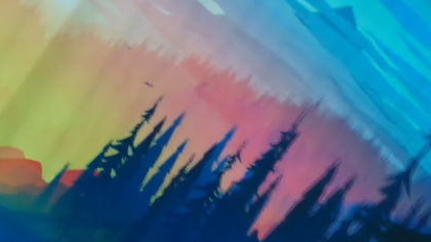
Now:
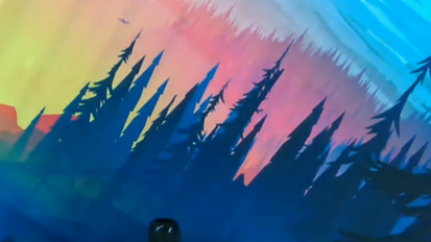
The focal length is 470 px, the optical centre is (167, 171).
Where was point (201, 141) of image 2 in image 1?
[218, 197]
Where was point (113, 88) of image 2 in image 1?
[134, 146]
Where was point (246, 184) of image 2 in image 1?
[260, 239]
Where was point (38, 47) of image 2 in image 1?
[64, 106]
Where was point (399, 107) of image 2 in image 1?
[410, 171]
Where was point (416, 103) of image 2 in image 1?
[428, 167]
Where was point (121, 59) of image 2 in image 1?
[144, 120]
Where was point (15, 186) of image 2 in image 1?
[37, 236]
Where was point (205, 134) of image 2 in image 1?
[221, 191]
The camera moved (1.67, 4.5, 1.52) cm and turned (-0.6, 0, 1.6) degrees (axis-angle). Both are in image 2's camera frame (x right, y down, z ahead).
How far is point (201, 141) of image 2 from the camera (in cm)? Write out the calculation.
Match in image 1: (218, 197)
Lens distortion: small
Corrected for the turn = (218, 197) rotated by (0.6, 0, -1.6) degrees = (219, 191)
Parallax in y = 191 - 141 = 50 px
Pixels from centre = 191 - 171 = 20 px
Depth = (focal length * move down - pixels from centre * move ahead) / parallax = (470 * 4.5 - 20 * 1.52) / 50 = (2115 - 30.4) / 50 = 2084.6 / 50 = 41.7 cm
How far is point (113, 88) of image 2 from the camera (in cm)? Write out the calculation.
Match in image 1: (134, 146)
Lens distortion: small
Corrected for the turn = (134, 146) rotated by (0.6, 0, -1.6) degrees = (133, 142)
Parallax in y = 142 - 88 = 54 px
Pixels from centre = 142 - 171 = -29 px
Depth = (focal length * move down - pixels from centre * move ahead) / parallax = (470 * 4.5 - (-29) * 1.52) / 54 = (2115 - (-44.08)) / 54 = 2159.08 / 54 = 40.0 cm
